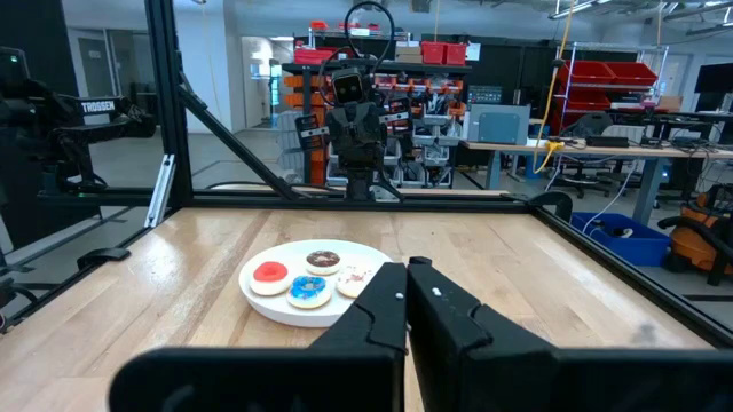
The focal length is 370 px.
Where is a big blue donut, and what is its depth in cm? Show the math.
Pixel: (309, 285)
Edge pixels: (291, 287), (324, 287)
Apparent size = 324 - 291 = 33 px
Actual size ~ 3.9 cm
Distance = focal length * actual size / apparent size = 370 * 3.9 / 33 = 43.7 cm
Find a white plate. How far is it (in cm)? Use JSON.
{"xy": [289, 253], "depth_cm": 51.7}
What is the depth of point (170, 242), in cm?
58.6
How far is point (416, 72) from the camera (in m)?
2.302
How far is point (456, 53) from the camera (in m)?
2.272
